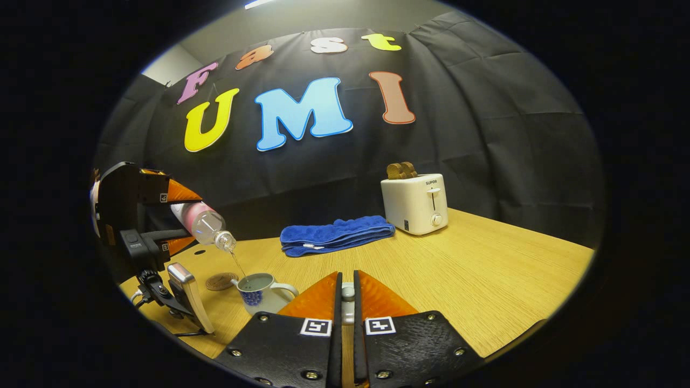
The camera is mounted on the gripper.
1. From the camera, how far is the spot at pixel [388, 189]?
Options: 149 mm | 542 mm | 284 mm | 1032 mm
542 mm
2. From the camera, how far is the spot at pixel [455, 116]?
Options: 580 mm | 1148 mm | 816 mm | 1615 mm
580 mm
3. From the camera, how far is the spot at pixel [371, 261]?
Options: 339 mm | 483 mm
339 mm
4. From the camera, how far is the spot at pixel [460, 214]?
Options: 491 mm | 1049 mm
491 mm
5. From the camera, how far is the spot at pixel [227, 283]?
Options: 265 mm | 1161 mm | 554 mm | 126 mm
265 mm
